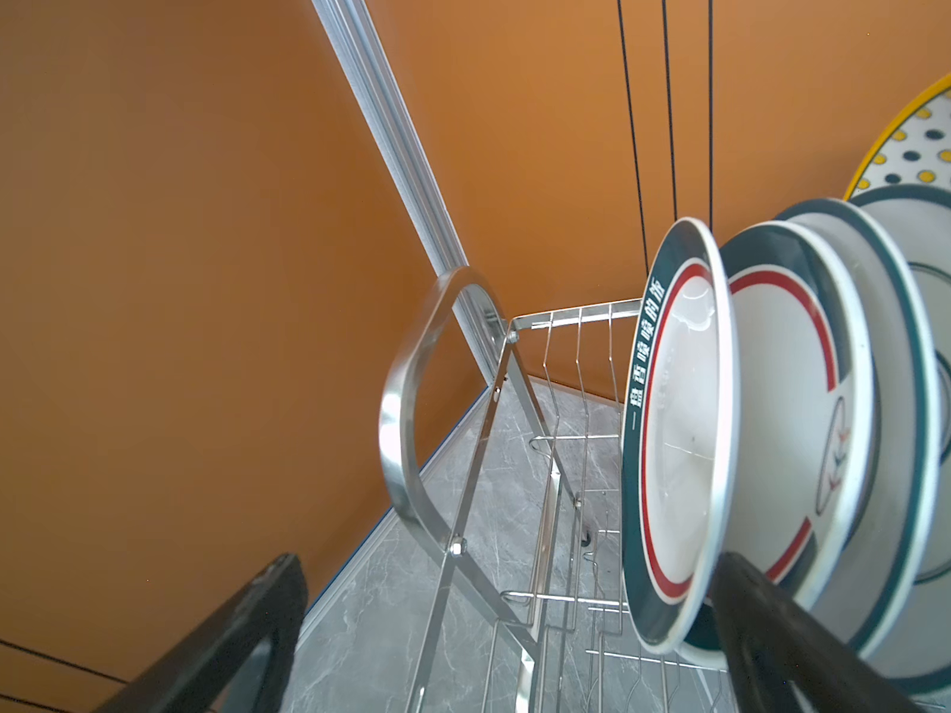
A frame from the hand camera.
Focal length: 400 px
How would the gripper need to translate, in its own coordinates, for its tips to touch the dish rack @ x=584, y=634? right 8.3 cm; down 38.5 cm; forward 20.1 cm
